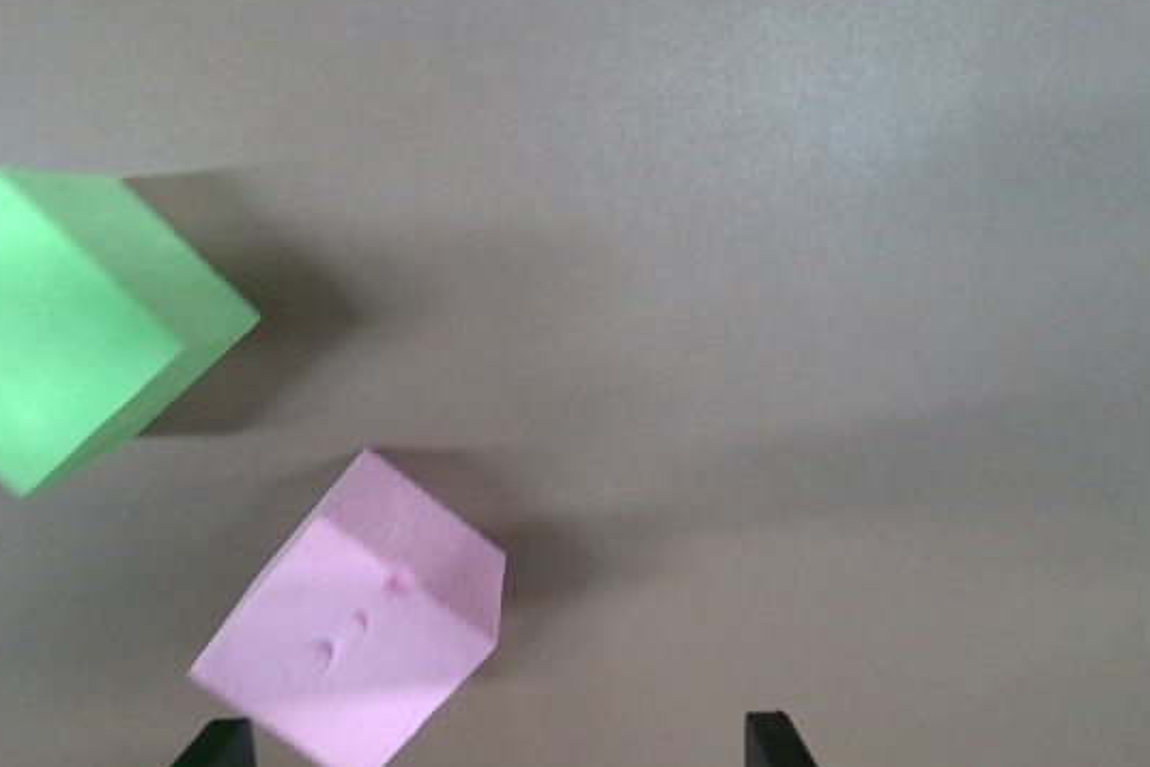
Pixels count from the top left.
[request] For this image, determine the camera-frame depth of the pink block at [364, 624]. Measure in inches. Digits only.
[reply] 8.9
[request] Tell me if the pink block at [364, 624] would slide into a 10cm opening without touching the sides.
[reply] Yes.
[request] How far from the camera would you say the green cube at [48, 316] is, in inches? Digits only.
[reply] 7.8
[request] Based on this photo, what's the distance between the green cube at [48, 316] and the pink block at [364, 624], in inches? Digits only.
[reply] 4.3
